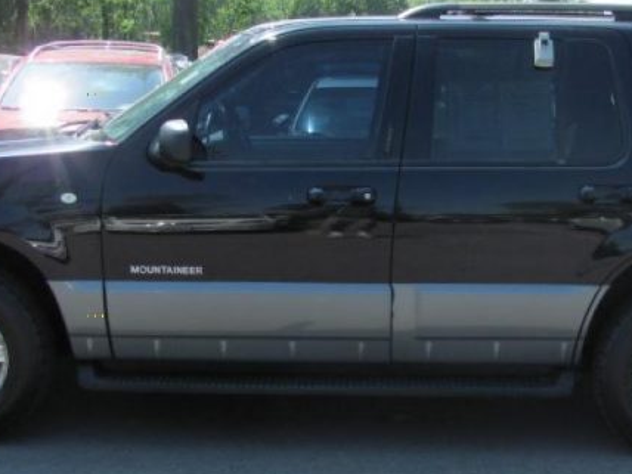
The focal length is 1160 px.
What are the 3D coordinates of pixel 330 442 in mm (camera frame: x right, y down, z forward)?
(66, 949, 5381)

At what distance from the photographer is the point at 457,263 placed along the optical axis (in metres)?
5.02

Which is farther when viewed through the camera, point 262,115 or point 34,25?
point 34,25

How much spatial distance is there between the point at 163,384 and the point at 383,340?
98cm

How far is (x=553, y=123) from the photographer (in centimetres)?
511

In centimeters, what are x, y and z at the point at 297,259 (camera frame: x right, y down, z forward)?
(-8, 10, 504)

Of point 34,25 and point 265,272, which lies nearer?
point 265,272

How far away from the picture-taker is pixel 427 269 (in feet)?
16.5

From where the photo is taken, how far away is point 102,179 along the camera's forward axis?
5.10 m

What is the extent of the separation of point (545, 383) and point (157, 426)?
1865mm

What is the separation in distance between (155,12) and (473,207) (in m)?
64.7

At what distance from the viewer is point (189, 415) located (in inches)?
227

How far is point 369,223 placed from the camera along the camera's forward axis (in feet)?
16.5

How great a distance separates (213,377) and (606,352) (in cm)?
174

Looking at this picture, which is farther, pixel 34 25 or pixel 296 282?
pixel 34 25

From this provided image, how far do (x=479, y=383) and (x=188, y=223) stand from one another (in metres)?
1.45

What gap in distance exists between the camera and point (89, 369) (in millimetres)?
5212

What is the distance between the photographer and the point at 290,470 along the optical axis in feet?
16.4

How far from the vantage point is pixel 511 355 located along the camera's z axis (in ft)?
16.7

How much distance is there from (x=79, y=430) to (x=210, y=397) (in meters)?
0.79

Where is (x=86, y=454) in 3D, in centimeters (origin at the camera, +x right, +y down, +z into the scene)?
(-101, 96, 519)
